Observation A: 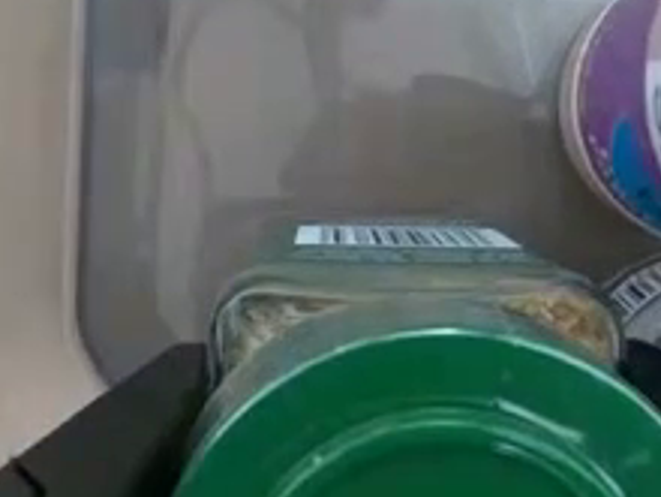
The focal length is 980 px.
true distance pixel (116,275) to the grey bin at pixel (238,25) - 2in.
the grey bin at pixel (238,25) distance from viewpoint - 7in.
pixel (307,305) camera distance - 4in.
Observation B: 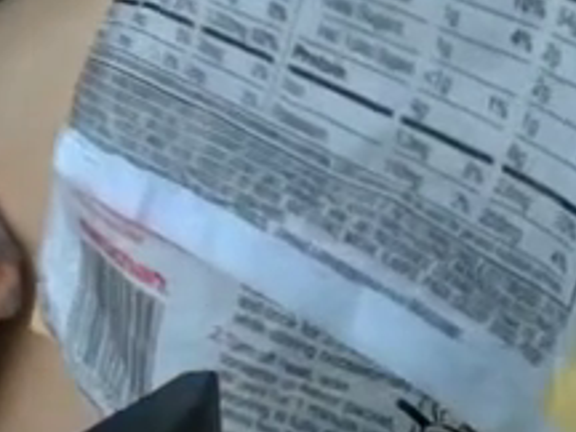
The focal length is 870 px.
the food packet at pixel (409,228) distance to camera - 4in.
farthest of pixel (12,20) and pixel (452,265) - Pixel (12,20).
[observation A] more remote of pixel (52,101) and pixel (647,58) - Pixel (52,101).
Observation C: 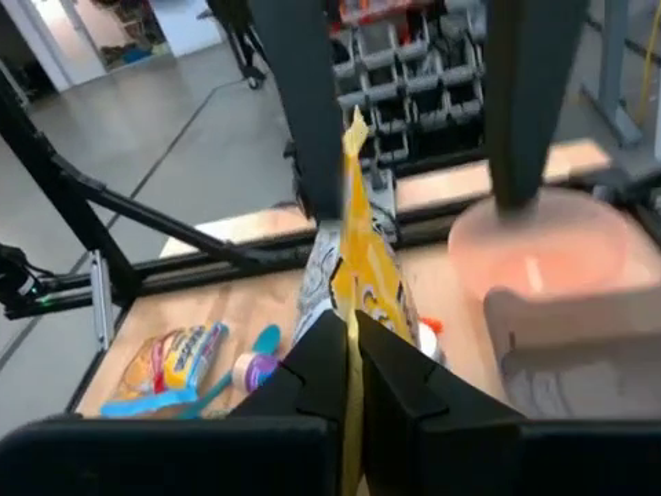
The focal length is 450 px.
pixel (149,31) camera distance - 219in.
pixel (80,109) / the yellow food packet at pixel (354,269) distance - 238in.
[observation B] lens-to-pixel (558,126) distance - 4in.
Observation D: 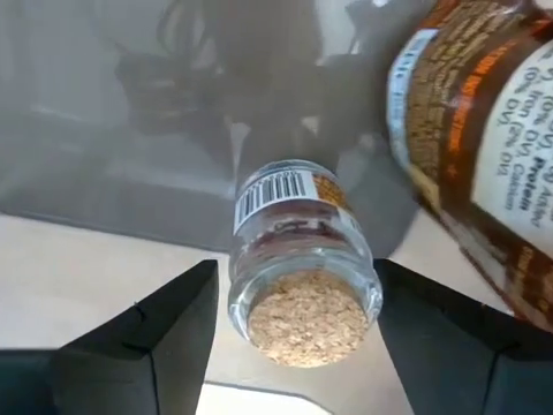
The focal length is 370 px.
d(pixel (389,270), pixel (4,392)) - 3in.
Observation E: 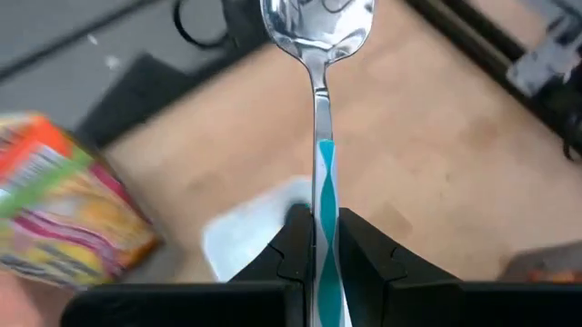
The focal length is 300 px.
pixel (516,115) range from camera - 18in.
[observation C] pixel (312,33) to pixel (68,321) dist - 100in.
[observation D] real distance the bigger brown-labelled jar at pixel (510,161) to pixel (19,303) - 8in.
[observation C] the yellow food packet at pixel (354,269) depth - 5in.
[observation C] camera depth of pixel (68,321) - 86in.
